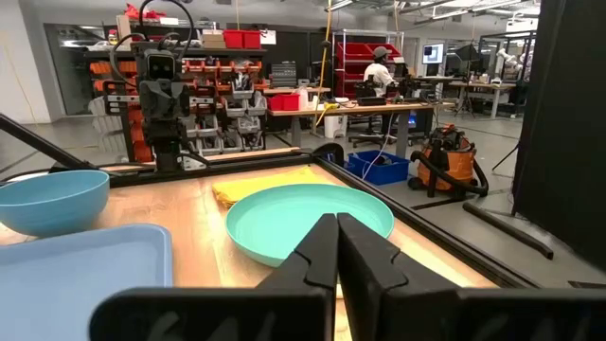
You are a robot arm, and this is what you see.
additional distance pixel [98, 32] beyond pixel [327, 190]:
4.1 meters.
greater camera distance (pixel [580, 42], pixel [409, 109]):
Pixel [409, 109].
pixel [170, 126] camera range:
0.7 meters.
